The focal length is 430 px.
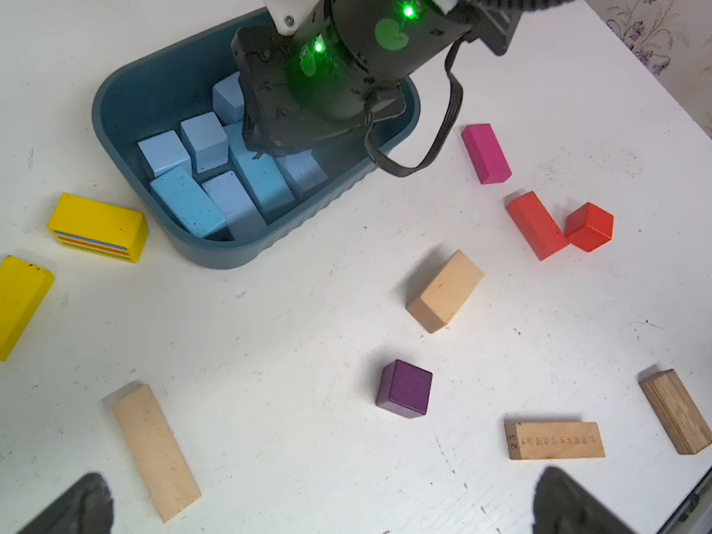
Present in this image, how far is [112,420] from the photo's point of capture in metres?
0.274

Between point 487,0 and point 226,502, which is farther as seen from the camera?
point 226,502

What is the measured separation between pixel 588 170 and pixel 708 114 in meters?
0.310

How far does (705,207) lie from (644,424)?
28.4 centimetres

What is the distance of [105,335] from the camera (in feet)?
0.955

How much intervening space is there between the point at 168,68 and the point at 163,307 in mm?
176

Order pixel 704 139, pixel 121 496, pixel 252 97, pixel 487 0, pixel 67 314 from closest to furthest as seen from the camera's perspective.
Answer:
1. pixel 487 0
2. pixel 252 97
3. pixel 121 496
4. pixel 67 314
5. pixel 704 139

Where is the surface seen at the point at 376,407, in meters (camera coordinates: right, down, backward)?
(0.014, 0.098, -0.329)

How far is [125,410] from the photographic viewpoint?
26.7 centimetres

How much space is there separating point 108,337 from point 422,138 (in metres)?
0.331

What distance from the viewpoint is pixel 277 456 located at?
29.6 cm

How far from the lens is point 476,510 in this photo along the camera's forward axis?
0.324 meters

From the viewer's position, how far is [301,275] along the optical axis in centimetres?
35.0

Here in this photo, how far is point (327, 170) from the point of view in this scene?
0.390 m

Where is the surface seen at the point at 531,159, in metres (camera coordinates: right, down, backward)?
(0.188, -0.110, -0.475)

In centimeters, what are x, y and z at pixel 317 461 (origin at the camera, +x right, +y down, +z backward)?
(-2.8, 12.6, -30.3)

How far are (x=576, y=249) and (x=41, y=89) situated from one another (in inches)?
20.25

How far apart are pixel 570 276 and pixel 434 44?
1.082 ft

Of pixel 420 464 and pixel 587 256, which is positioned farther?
pixel 587 256

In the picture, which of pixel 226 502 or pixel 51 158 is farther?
pixel 51 158

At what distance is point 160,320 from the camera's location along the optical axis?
1.002ft

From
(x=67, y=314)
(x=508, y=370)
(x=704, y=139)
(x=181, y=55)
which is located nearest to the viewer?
(x=67, y=314)

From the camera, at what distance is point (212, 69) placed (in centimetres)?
35.9
